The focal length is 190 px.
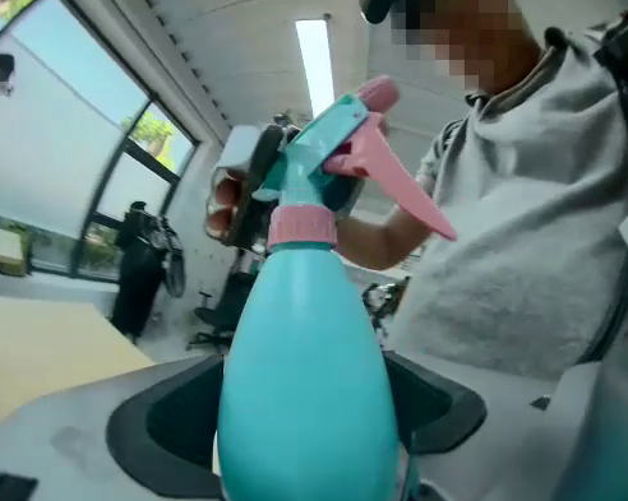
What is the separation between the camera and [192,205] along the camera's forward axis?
6.754ft

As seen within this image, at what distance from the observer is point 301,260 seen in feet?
0.250

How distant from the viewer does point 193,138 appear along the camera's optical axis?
2.009m

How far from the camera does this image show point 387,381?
0.060 m

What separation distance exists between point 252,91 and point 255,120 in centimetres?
44.6

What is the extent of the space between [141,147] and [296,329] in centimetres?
251.8

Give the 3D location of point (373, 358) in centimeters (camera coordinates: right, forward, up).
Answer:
(2.2, 6.1, -3.8)

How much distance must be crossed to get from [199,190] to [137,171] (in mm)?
772

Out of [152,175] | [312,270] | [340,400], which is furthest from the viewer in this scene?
[152,175]

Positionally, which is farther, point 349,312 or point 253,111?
point 253,111

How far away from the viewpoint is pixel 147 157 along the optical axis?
154.8cm

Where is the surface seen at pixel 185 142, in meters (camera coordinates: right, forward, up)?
(-1.564, 1.936, 1.379)

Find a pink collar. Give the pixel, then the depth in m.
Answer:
(301, 228), 0.083 m

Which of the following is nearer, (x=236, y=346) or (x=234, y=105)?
(x=236, y=346)

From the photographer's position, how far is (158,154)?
1675 millimetres

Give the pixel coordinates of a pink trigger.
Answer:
[400,185]

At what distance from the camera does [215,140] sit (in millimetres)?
2113

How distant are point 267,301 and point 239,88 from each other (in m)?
2.419

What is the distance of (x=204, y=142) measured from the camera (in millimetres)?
2084
